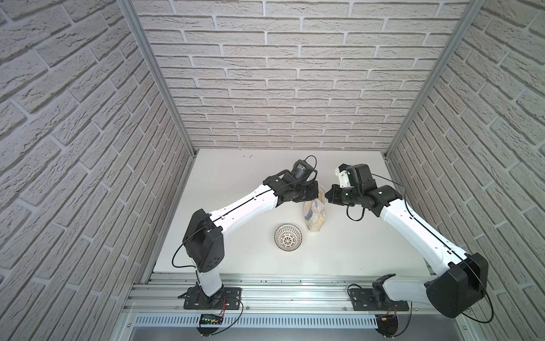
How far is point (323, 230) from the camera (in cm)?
91.6
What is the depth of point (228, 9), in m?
0.723
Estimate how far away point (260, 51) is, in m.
0.827
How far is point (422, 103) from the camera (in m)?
0.973
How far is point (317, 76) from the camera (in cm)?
90.7
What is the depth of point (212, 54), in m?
0.837
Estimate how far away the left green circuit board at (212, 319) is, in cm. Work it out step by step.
Opposite edges: (200, 319), (223, 319)
True span: about 8.6 cm
Span in the image = 223 - 200 = 23 px
Focal length: about 210 px
Distance from the camera = focal length * true span / span in the image = 210 * 8.6 / 23 = 78.5 cm
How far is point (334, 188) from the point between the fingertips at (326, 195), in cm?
11.1
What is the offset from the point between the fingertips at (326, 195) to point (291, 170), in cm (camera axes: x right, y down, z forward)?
-14.5, -9.5, -15.9
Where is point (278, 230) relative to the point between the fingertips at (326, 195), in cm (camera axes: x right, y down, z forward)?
-18.7, 15.8, 6.0
